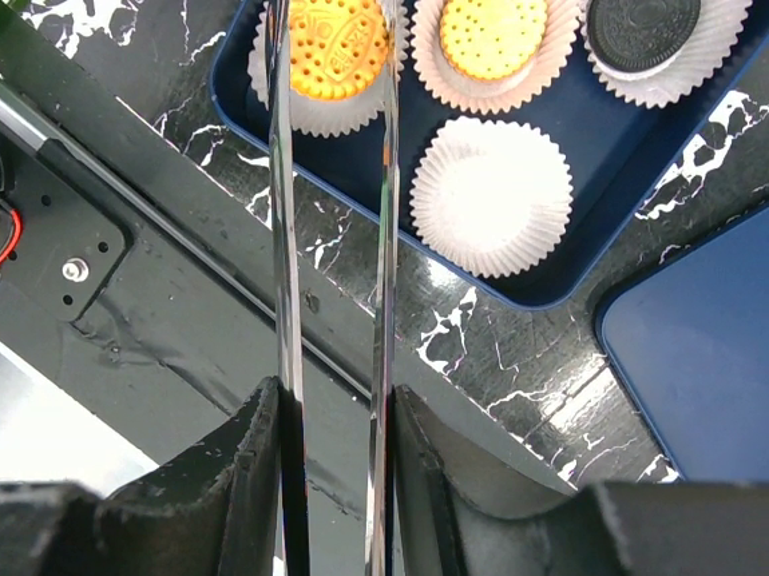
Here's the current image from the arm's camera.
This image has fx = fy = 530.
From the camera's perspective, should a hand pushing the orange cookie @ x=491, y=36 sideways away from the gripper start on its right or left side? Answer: left
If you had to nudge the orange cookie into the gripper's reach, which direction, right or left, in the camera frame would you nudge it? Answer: left
